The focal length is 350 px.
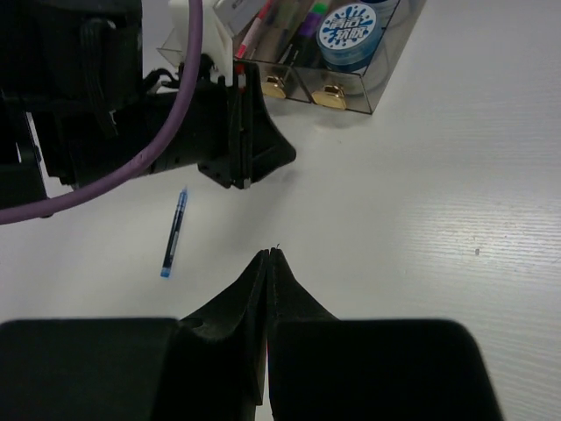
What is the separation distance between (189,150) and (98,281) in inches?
12.27

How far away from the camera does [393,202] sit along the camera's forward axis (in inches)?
13.38

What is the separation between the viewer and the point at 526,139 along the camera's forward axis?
0.310 metres

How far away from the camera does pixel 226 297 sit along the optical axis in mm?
93

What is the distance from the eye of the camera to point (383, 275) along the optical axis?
320 millimetres

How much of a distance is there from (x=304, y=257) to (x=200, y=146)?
162 millimetres

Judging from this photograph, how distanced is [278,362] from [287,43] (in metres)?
0.492

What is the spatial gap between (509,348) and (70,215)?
586mm

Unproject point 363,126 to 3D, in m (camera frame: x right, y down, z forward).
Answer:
(0.090, -0.096, 0.383)

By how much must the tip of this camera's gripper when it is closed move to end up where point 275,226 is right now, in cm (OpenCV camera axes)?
(-0.2, -0.4, 23.5)

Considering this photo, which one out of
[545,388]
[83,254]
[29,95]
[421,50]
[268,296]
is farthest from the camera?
[83,254]

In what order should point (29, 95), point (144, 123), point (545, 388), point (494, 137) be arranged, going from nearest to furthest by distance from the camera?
point (29, 95) < point (144, 123) < point (545, 388) < point (494, 137)

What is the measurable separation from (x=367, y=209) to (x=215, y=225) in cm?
18.2

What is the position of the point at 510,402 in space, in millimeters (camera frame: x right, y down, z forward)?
(168, 139, 252)

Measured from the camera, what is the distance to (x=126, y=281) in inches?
17.47

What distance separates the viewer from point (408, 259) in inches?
12.42

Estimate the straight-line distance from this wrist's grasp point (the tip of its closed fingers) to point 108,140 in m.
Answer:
0.133

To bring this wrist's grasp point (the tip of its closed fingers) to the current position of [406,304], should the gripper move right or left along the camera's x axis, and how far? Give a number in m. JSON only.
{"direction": "right", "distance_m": 0.114}

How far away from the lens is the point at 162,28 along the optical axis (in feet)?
2.032

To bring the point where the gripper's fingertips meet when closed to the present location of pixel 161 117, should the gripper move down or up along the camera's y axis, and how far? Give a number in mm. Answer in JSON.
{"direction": "up", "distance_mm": 82}

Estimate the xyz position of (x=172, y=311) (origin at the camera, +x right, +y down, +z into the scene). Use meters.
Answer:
(-0.127, 0.114, 0.400)

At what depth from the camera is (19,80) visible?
0.168 metres

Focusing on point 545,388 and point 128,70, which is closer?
point 128,70

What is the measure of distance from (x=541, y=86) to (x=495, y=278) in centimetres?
18.9

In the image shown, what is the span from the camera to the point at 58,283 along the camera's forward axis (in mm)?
496

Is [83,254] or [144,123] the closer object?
[144,123]

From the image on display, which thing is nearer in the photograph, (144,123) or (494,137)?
(144,123)
